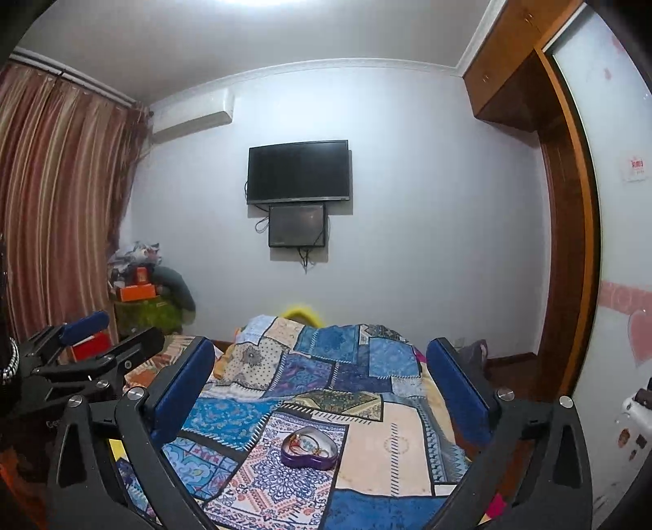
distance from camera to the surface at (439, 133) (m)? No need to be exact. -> 1.53
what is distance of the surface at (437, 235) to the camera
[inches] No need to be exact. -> 63
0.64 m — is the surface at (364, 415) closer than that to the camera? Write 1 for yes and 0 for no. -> 1
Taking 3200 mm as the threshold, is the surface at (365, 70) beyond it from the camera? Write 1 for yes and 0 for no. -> 0
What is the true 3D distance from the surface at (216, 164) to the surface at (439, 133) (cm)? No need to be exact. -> 176
